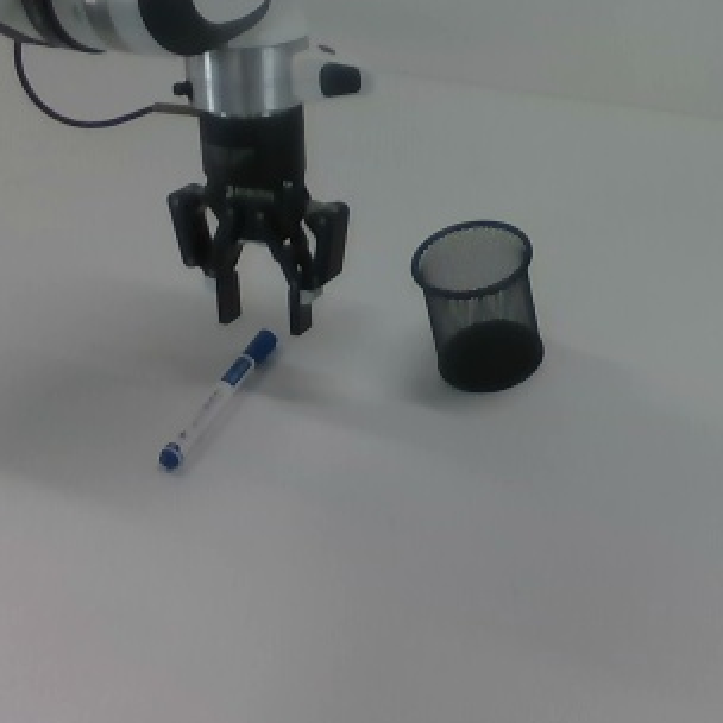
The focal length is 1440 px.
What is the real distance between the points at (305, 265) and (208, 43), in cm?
21.3
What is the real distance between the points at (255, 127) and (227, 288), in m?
0.15
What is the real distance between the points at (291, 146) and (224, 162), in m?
0.05
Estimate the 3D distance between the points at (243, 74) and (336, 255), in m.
0.16
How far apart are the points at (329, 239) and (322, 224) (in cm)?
1.2
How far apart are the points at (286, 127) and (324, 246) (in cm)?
9.0
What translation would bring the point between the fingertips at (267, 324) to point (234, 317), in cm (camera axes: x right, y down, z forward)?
-2.7, -0.4, 1.0
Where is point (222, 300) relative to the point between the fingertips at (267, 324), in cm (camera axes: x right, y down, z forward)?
-3.3, -1.9, -0.5
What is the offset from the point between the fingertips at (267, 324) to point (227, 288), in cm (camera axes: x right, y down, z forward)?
-3.0, -2.7, -0.3
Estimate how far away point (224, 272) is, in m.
1.09
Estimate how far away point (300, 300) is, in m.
1.07
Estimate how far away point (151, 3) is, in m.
0.89
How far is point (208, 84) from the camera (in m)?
1.00
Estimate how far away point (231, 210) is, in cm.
105.5
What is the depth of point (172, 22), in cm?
90.1
